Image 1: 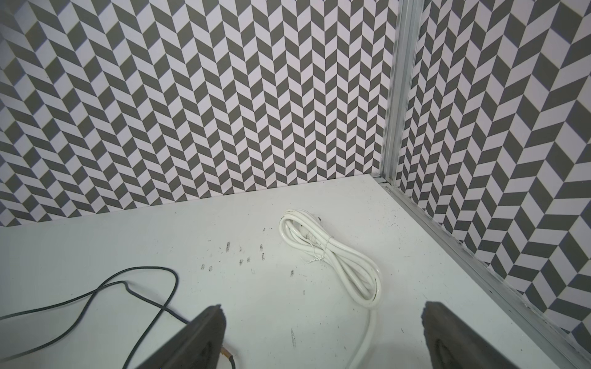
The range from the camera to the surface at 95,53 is 32.8cm.
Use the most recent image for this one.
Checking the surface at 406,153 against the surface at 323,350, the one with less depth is the surface at 323,350.
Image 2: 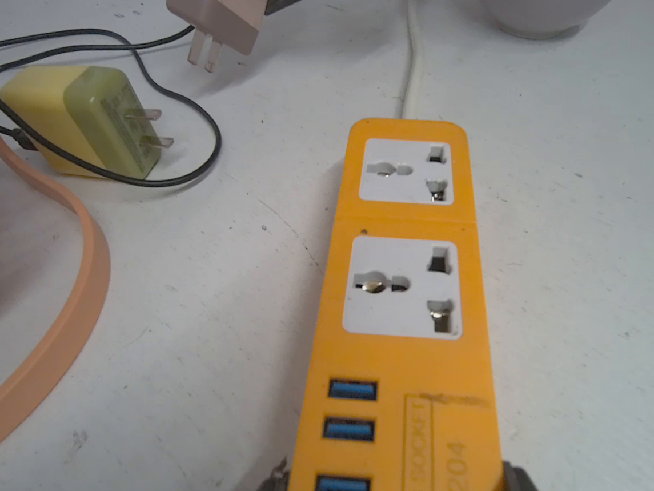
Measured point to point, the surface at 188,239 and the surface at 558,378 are 15.6cm apart.
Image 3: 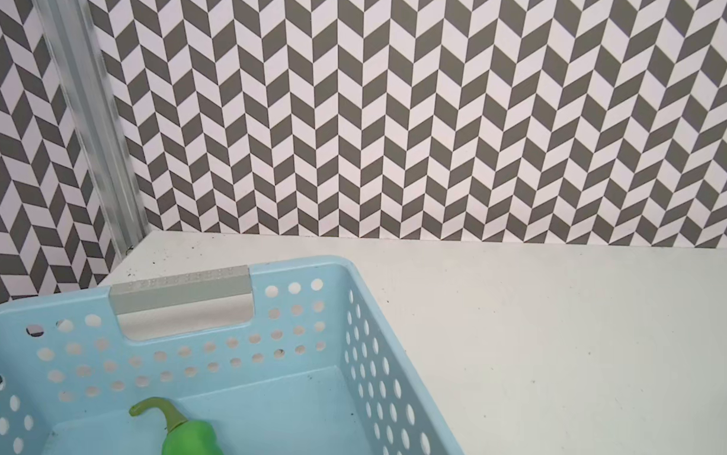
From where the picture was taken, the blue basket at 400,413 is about 20.4cm away.
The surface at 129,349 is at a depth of 23.9cm.
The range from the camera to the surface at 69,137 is 38.2cm.
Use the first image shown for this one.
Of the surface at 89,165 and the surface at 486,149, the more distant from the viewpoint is the surface at 89,165.
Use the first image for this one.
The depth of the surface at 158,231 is 37.3cm.
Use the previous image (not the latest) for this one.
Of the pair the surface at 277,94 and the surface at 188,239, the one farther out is the surface at 277,94.
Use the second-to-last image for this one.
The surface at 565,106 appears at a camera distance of 22.4cm.
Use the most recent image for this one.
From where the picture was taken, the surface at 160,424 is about 25.0cm away.
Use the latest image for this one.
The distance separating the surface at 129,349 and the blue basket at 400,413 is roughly 17.7cm.
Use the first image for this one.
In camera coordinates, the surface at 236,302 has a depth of 24.4cm.
